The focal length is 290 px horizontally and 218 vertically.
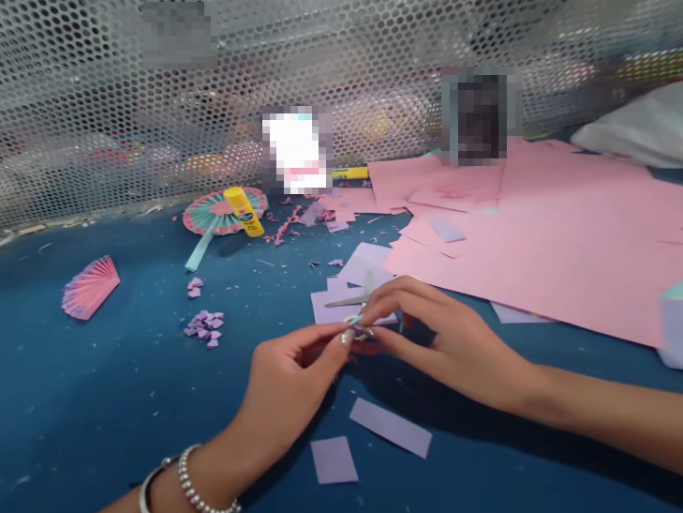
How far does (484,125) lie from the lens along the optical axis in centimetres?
44.2

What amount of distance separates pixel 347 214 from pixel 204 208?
23.5 centimetres

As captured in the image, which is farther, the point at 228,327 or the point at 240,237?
the point at 240,237

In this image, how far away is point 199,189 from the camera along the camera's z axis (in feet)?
1.567

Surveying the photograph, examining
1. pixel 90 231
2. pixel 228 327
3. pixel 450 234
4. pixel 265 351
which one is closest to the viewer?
pixel 265 351

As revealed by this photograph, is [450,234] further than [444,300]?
Yes

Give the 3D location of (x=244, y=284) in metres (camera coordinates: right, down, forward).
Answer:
(-0.116, 0.045, 0.344)

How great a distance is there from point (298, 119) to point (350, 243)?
0.886 ft

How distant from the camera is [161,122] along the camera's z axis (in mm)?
346

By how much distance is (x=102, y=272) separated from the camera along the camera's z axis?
0.358 metres

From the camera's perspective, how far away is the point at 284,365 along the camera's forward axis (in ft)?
0.718

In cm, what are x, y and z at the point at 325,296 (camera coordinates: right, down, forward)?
(-1.8, 5.6, 32.6)

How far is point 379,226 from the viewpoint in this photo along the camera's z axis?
0.399 meters

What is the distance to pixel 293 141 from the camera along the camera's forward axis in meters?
0.423

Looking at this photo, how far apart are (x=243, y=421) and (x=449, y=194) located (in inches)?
15.71

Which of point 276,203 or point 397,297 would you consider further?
point 276,203

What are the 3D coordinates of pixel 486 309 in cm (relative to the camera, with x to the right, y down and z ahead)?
(12.8, 6.2, 31.2)

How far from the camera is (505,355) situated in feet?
0.739

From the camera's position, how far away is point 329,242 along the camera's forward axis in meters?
0.384

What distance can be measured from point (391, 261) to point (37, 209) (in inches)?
25.59

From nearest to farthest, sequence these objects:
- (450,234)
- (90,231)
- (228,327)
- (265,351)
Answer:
(265,351) < (228,327) < (450,234) < (90,231)

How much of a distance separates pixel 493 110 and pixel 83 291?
653mm

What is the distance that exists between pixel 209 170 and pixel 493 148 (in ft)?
1.431
